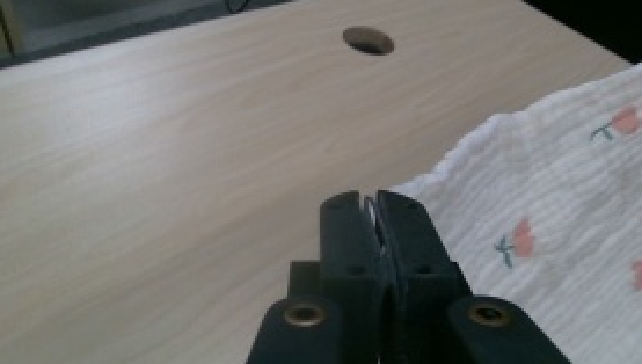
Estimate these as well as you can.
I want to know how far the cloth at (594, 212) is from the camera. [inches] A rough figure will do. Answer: 10
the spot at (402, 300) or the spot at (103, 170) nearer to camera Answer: spot at (402, 300)
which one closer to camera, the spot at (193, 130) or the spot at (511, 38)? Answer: spot at (193, 130)
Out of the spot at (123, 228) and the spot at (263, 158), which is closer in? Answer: spot at (123, 228)
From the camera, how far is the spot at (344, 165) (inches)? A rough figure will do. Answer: 13
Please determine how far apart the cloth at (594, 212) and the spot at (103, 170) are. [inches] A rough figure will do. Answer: 11
